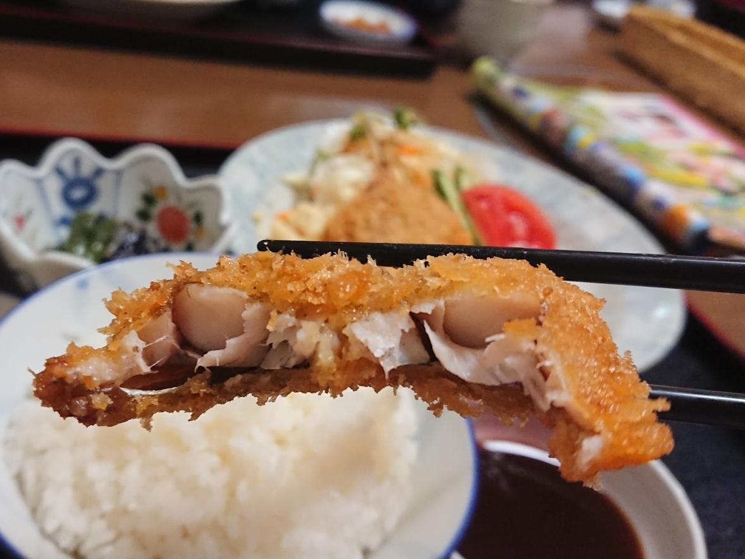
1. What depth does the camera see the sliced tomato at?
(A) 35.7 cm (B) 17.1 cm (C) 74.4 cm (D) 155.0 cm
(A)
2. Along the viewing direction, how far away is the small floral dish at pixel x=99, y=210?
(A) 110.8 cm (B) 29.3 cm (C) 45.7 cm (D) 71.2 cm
(B)
